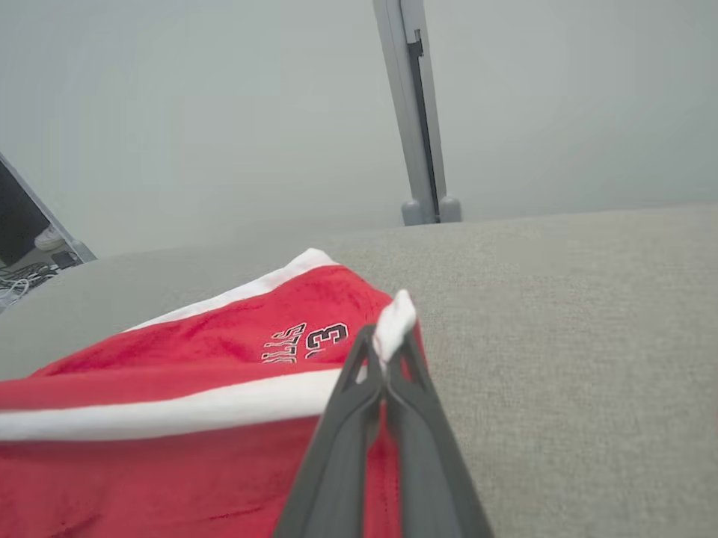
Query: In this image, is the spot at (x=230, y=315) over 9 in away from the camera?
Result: Yes.
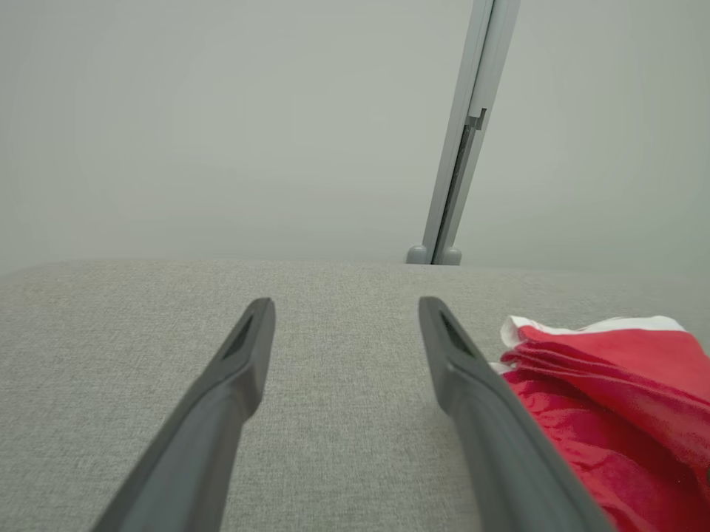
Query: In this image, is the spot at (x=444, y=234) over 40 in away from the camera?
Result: No.
